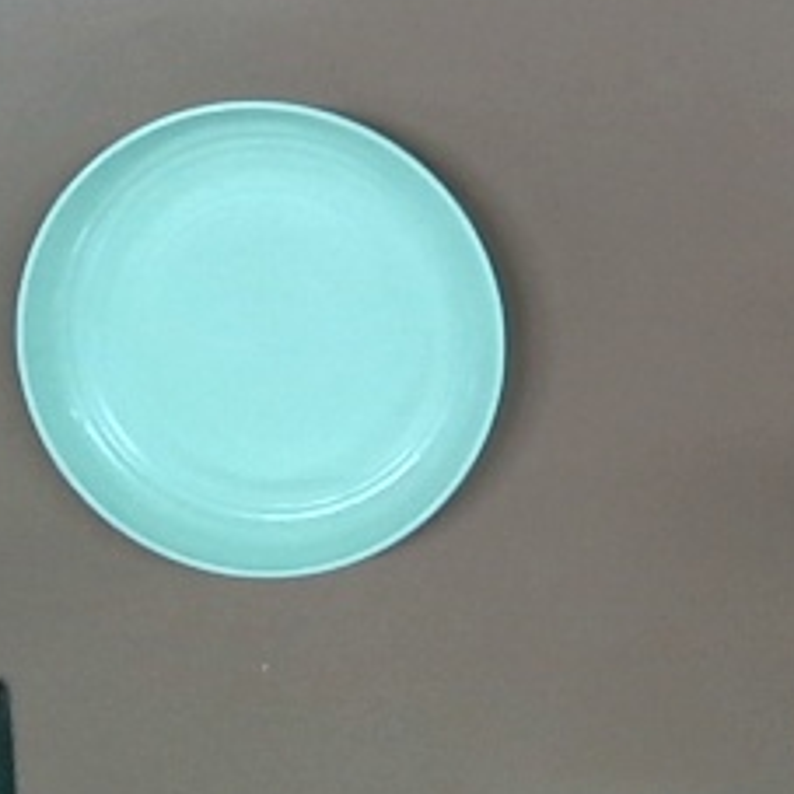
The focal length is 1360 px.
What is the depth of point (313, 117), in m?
0.538
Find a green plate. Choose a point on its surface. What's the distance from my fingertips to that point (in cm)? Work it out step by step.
Where the fingertips would meet: pixel (423, 722), depth ≈ 16.4 cm
Green plate: pixel (260, 337), depth ≈ 56.9 cm
Ahead = object depth - fingertip depth = 56.9 - 16.4 = 40.5 cm
Right of the fingertips ≈ -9.5 cm
Down from the fingertips ≈ -1.4 cm
Distance = √(ahead² + right² + down²) = √(40.5² + (-9.5)² + (-1.4)²) = 41.6 cm
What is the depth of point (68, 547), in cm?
59.0
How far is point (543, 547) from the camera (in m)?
0.586
